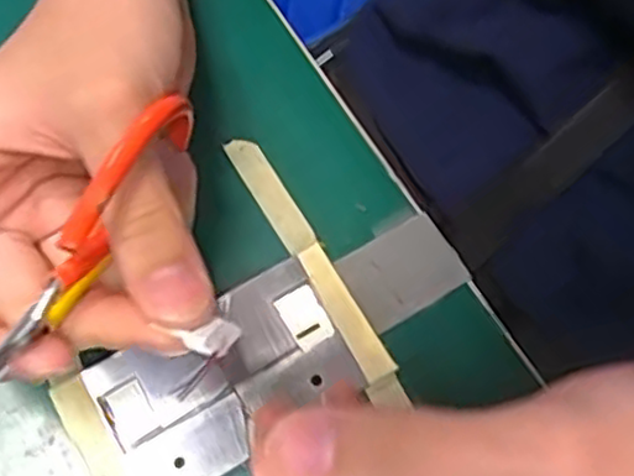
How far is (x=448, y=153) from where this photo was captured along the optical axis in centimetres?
43.4

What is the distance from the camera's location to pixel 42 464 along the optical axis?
25.4 cm

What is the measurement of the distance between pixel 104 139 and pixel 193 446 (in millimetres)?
104

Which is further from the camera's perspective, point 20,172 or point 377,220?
point 377,220

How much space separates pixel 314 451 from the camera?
17.9 cm

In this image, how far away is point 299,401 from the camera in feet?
0.850

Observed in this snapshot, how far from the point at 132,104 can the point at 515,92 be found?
269 millimetres

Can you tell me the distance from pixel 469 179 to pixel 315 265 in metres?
0.176

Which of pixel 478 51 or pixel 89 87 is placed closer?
pixel 89 87

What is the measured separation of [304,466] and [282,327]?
91 millimetres

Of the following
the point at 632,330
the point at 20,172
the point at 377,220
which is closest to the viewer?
the point at 20,172

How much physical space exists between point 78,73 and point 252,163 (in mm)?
100

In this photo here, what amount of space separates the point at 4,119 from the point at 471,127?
0.912 ft

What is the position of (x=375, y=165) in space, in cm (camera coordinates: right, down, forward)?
(2.2, -2.8, 30.2)

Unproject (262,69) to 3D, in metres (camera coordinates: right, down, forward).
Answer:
(-0.021, -0.065, 0.306)

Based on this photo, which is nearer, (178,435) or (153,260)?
(153,260)

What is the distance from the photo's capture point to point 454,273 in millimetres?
288

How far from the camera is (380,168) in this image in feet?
0.988

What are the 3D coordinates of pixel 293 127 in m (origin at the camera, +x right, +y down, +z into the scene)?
(-0.009, -0.042, 0.304)

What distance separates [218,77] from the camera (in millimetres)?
301

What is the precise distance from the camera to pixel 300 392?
26.0 centimetres

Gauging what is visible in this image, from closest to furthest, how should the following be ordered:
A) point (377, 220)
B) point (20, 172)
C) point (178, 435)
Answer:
1. point (20, 172)
2. point (178, 435)
3. point (377, 220)

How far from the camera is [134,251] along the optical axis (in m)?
0.197
